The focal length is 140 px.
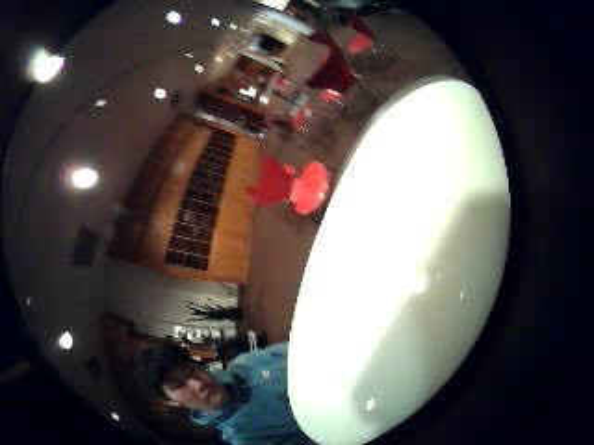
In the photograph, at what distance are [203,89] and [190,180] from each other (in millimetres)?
3705

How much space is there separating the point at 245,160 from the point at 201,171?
4.215 ft

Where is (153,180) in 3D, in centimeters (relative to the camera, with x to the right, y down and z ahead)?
(-254.3, -74.0, 275.9)

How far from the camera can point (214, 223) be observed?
3060 mm

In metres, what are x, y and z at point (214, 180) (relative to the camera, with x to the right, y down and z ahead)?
(-1.197, -0.784, 3.362)

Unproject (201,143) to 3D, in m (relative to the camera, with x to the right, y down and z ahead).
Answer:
(-1.714, -1.914, 3.546)

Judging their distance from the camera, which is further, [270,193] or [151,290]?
[151,290]

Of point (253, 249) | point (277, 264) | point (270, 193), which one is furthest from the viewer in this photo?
point (253, 249)

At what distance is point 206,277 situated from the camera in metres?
2.608

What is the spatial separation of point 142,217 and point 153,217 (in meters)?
0.261

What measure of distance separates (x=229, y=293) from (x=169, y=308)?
1.417 metres

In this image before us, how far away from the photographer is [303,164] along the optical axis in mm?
2036

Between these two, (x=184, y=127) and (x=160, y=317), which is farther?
(x=184, y=127)

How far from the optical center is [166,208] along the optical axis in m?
2.720

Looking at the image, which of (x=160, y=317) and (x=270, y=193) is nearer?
(x=270, y=193)

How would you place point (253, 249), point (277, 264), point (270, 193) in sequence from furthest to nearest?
point (253, 249)
point (277, 264)
point (270, 193)

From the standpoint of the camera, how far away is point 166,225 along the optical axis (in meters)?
2.627

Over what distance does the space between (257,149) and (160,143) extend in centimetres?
278.5

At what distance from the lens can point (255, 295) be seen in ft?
7.691

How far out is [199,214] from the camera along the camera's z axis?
2.985 meters

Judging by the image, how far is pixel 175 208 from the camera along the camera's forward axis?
280.2 centimetres

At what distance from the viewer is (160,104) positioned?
2273mm

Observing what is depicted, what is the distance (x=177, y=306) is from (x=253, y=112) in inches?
245.87
